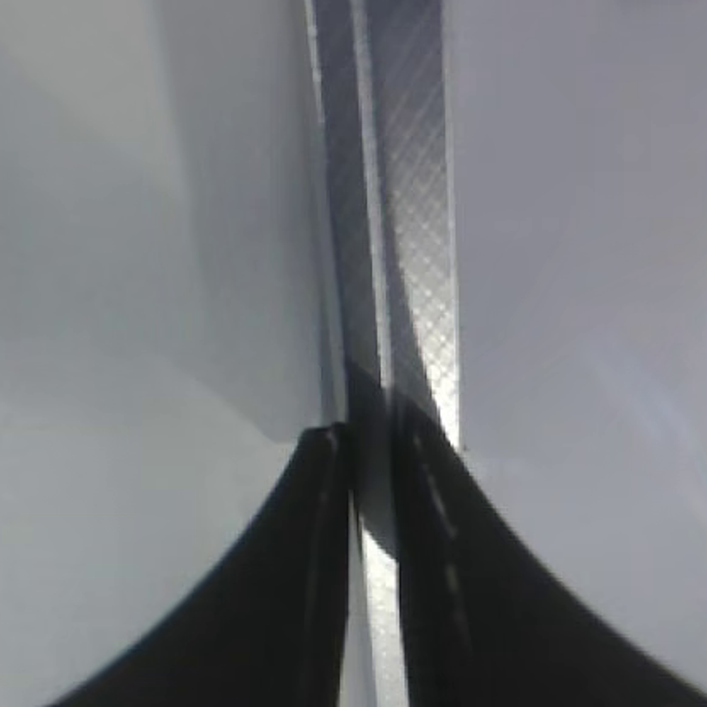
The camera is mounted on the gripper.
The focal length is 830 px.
> Move the end effector until it points at the grey frame strip at [403, 197] — how far in each direction, sideways and vertical, in mm?
3 to the right, 44 up
> Quick one: depth of the grey frame strip at [403, 197], in mm? Digits only.
103
